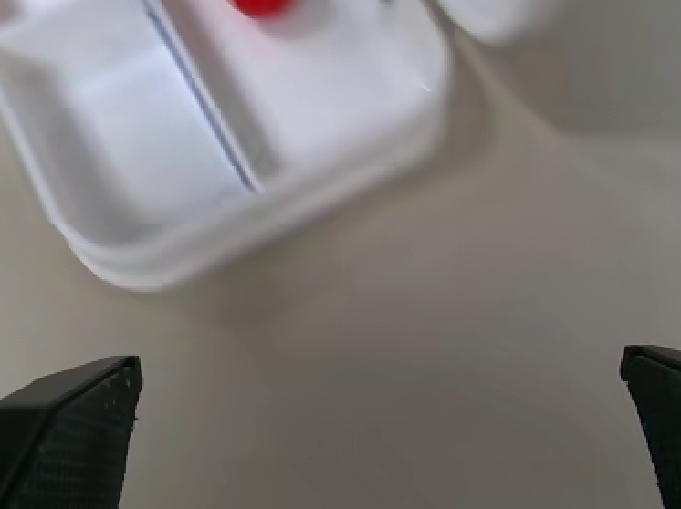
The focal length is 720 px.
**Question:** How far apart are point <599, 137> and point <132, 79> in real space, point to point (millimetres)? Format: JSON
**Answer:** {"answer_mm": 109}

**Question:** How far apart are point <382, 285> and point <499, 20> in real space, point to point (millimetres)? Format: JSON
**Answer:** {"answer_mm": 67}

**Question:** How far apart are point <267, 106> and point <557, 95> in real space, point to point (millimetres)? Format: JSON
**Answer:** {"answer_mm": 66}

